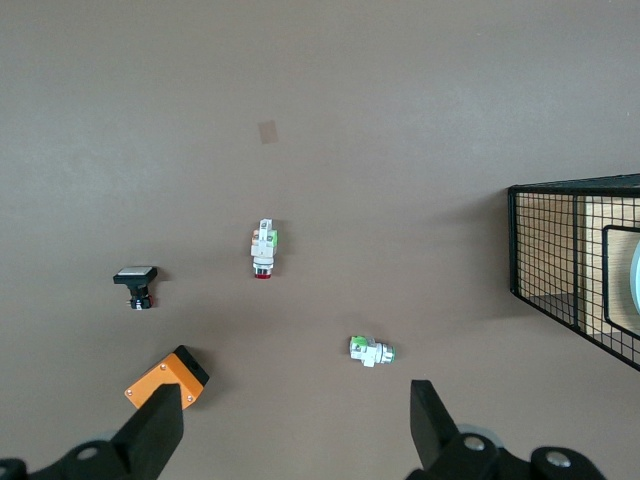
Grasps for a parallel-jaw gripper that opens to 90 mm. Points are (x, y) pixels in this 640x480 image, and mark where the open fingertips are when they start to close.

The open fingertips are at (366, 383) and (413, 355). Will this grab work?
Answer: No

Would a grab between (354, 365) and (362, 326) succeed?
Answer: Yes

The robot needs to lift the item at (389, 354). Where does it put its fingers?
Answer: [[342, 340], [398, 356]]

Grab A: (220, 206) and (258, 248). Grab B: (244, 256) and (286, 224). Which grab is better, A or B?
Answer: B

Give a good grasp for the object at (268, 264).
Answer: [[248, 245], [283, 250]]

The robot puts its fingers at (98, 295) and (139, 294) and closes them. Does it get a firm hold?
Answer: No

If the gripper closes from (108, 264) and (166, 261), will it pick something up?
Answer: No

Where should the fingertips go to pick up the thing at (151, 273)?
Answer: [[117, 284], [162, 279]]

